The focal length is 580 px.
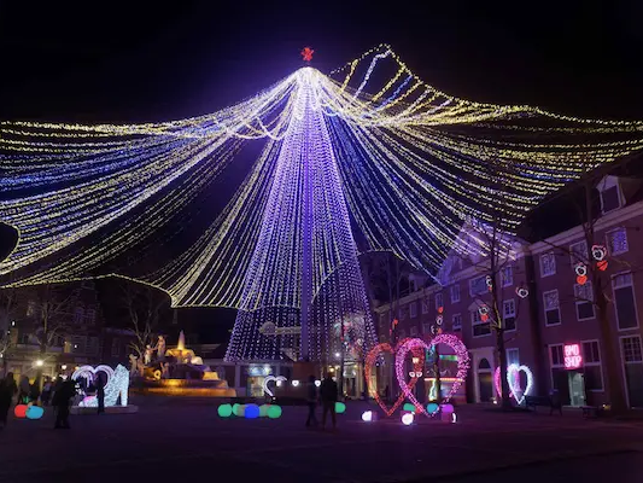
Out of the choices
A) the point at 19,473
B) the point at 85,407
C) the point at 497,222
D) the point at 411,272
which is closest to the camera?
the point at 19,473

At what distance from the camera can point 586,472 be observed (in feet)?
27.3

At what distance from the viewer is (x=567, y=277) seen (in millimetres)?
30838

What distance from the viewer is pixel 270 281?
102ft

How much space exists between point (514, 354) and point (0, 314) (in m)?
41.0

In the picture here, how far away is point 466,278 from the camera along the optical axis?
3975cm

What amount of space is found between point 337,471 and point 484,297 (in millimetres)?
30926

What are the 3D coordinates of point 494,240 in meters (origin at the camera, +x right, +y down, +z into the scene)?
(8.09, -0.03, 27.31)

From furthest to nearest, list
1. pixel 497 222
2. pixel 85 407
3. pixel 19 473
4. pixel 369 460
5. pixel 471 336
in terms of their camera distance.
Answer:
1. pixel 471 336
2. pixel 497 222
3. pixel 85 407
4. pixel 369 460
5. pixel 19 473

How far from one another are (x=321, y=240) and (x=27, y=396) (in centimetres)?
1587

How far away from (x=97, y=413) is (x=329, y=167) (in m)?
13.7

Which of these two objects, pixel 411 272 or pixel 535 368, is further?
pixel 411 272

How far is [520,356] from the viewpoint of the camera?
111ft

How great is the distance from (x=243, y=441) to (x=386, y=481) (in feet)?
18.1

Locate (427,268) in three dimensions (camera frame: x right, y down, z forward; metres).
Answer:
(8.24, 2.11, 45.12)

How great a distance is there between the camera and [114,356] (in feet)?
216

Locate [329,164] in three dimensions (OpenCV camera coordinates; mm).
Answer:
(357, -3272, 24687)

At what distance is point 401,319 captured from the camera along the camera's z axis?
167ft

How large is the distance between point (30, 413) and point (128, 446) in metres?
11.0

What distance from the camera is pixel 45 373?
54876 mm

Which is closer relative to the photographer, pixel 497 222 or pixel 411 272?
pixel 497 222

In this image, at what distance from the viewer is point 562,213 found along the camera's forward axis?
33.1 meters

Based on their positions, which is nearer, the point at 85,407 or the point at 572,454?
the point at 572,454
